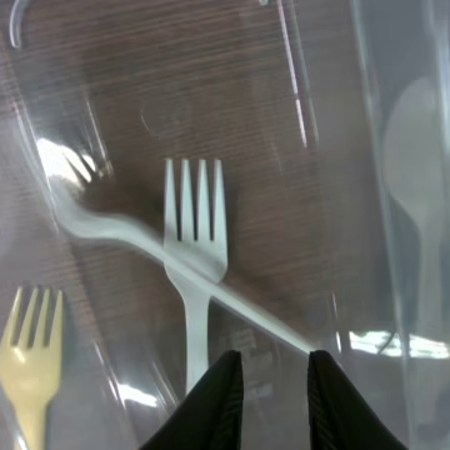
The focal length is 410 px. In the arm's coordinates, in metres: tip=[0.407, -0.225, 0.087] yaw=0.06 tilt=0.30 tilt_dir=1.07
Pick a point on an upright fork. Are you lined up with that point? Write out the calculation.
Upright fork: pixel (194, 231)
Spot straight below the gripper: (243, 258)
Error right in the image ~ -0.021 m
Error up in the image ~ 0.012 m
Image right, in the arm's axes = (cos(yaw), sin(yaw)) = (cos(0.06), sin(0.06)) = (0.998, 0.060)
Image up, in the arm's axes = (-sin(yaw), cos(yaw)) = (-0.060, 0.998)
Move = error right * image right + error up * image up = -0.021 * (0.998, 0.060) + 0.012 * (-0.060, 0.998) = (-0.022, 0.011) m
Target = tip + move = (0.407, -0.225) + (-0.022, 0.011) = (0.385, -0.214) m
Length of the move = sqrt((-0.022)**2 + 0.011**2) = 0.025 m
Lined up (within 0.02 m)? 0.025 >= 0.02, so no
